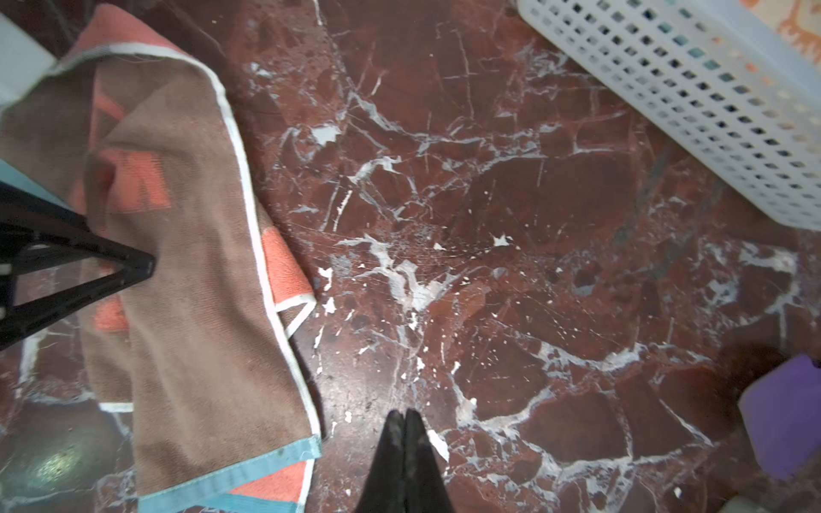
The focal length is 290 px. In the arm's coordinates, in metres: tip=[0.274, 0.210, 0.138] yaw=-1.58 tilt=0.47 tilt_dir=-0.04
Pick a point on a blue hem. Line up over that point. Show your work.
Blue hem: pixel (184, 496)
Going straight down, the gripper lands at: (394, 328)
Gap right in the picture ≈ -0.153 m
Gap up in the picture ≈ -0.111 m
Picture right, in the arm's axes = (cos(yaw), sin(yaw)) = (cos(-1.58), sin(-1.58)) = (-0.009, -1.000)
Picture up, in the arm's axes = (-sin(yaw), cos(yaw)) = (1.000, -0.009)
Move = gap right · picture right + gap up · picture up = -0.153 · (-0.009, -1.000) + (-0.111) · (1.000, -0.009) = (-0.110, 0.154) m
Goal = tip + move = (0.274, 0.210) + (-0.110, 0.154) = (0.164, 0.364) m
Length of the move = √((-0.110)² + 0.154²) = 0.189 m
Lined up before moving (within 0.02 m)? 0.189 ≥ 0.02, so no
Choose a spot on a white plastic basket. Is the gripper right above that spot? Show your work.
White plastic basket: pixel (697, 63)
Going straight down, the gripper lands at: (394, 328)
Gap right in the picture ≈ 0.163 m
Gap up in the picture ≈ 0.149 m
Picture right, in the arm's axes = (cos(yaw), sin(yaw)) = (cos(-1.58), sin(-1.58)) = (-0.009, -1.000)
Picture up, in the arm's axes = (-sin(yaw), cos(yaw)) = (1.000, -0.009)
Move = gap right · picture right + gap up · picture up = 0.163 · (-0.009, -1.000) + 0.149 · (1.000, -0.009) = (0.148, -0.164) m
Goal = tip + move = (0.274, 0.210) + (0.148, -0.164) = (0.422, 0.046) m
Length of the move = √(0.148² + (-0.164)²) = 0.221 m
Lined up (within 0.02 m)? 0.221 ≥ 0.02, so no
